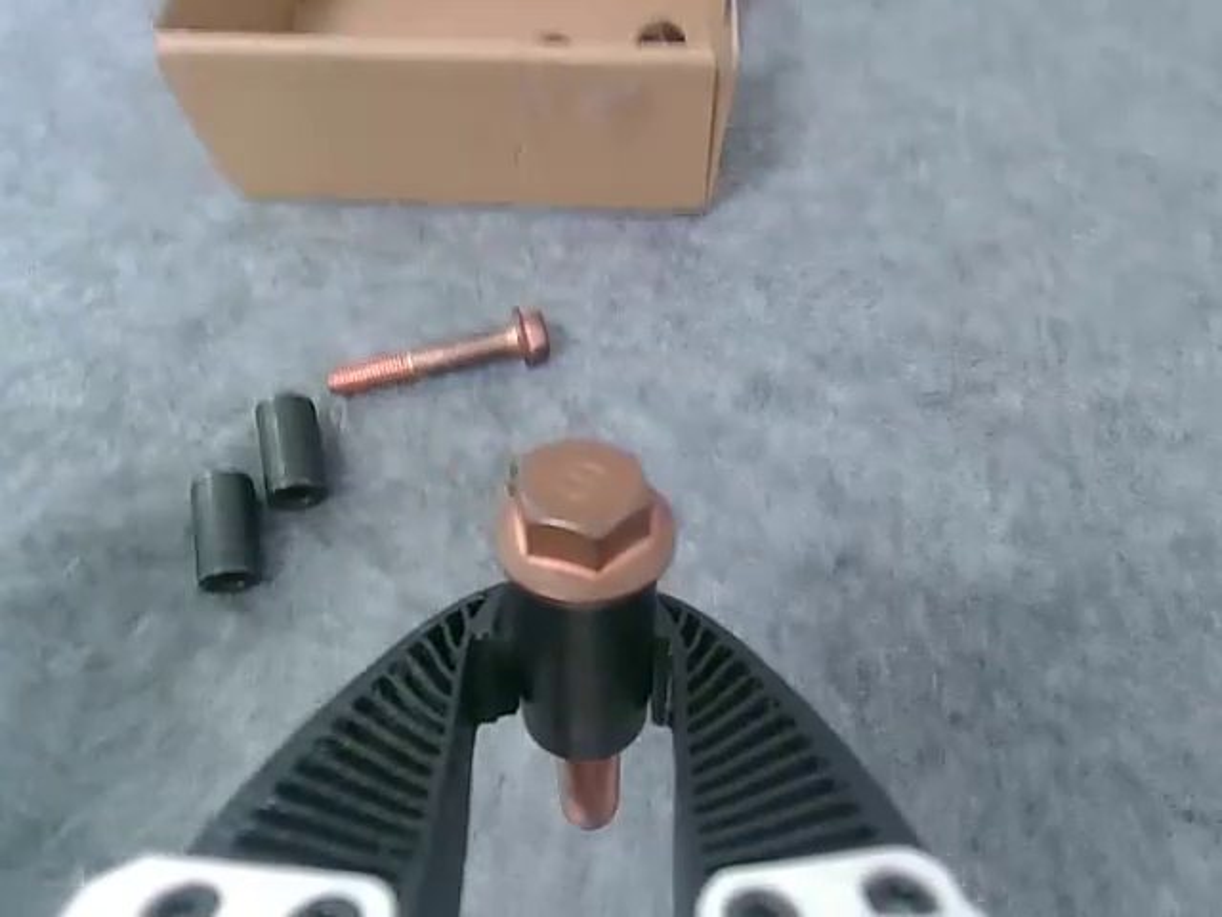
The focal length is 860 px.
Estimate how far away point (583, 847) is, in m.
0.226
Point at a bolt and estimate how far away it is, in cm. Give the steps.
Position in the image: (524, 342)
Edge pixels: (342, 366), (547, 334)
Span in the image = √((547 − 342)² + (366 − 334)²) = 207 px
True span ≈ 7.0 cm
Depth = focal length × true span / span in the image = 860 × 7.0 / 207 = 29.1 cm
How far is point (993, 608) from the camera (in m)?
0.253
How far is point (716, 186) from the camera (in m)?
0.335
